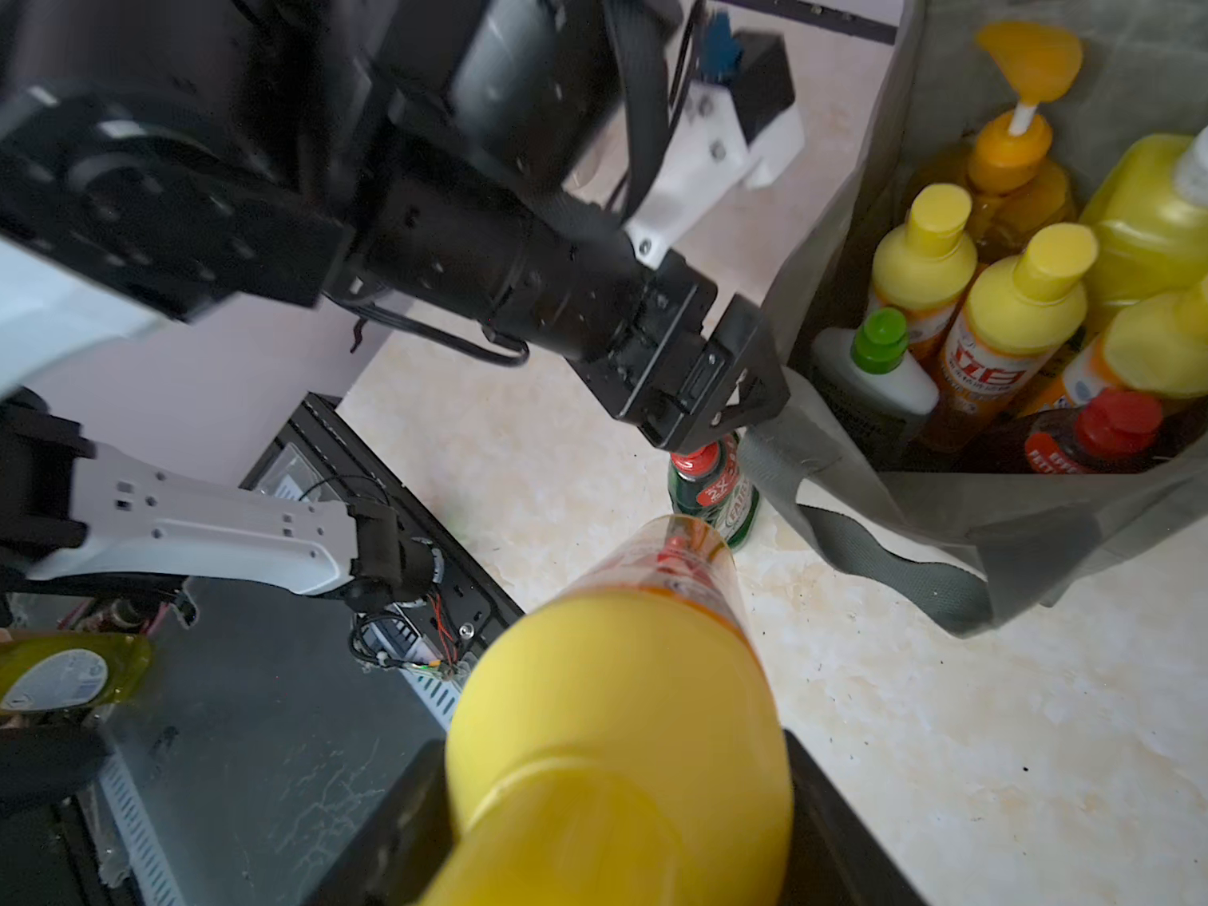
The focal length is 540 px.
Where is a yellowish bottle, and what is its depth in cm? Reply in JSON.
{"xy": [926, 254], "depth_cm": 30.2}
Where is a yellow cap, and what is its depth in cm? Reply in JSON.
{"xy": [1059, 254], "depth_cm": 25.9}
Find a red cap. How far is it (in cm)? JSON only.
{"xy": [1122, 417], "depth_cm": 26.1}
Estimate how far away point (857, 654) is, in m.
0.447
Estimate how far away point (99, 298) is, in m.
0.159
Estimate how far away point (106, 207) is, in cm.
13.3
